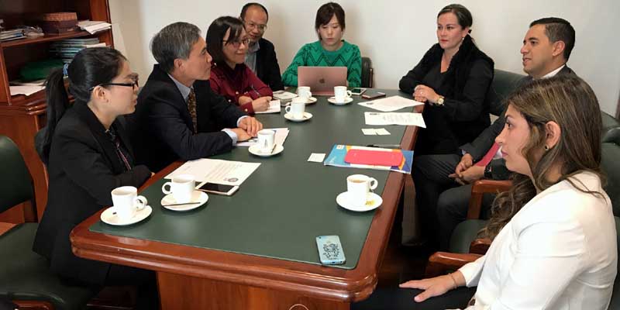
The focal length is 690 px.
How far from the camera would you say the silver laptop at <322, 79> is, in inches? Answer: About 148.5 in.
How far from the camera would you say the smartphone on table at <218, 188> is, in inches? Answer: About 93.2 in.
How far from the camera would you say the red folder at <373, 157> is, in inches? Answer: About 103.9 in.
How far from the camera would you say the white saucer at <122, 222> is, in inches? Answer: About 83.9 in.
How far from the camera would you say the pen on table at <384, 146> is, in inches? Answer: About 110.0 in.
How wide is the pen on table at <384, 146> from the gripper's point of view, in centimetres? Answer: Around 0.9 cm across.
